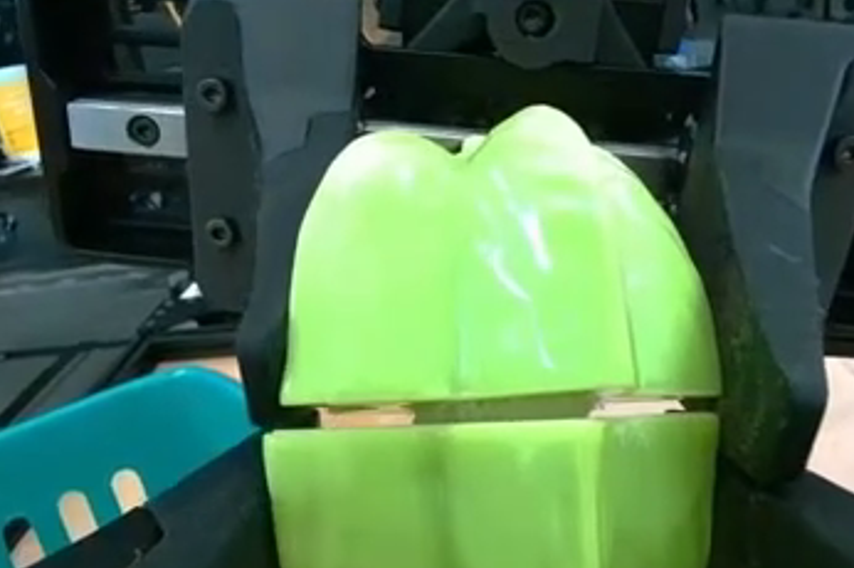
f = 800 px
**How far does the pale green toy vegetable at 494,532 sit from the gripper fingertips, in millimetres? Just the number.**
33

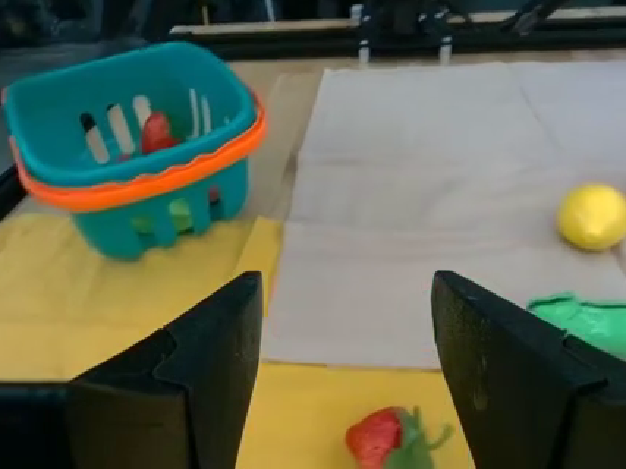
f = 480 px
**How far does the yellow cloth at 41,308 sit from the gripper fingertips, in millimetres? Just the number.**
291

